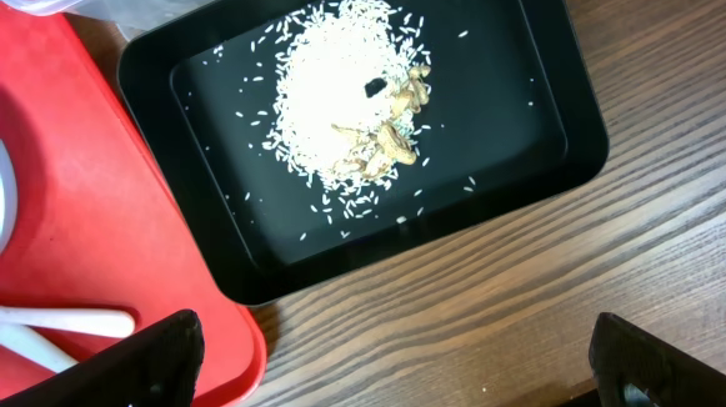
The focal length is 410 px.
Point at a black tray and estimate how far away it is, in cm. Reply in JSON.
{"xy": [529, 147], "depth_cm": 28.5}
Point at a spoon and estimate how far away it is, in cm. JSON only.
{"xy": [95, 321], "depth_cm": 31.0}
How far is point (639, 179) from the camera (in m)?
0.288
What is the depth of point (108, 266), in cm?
31.0
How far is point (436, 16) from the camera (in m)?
0.273
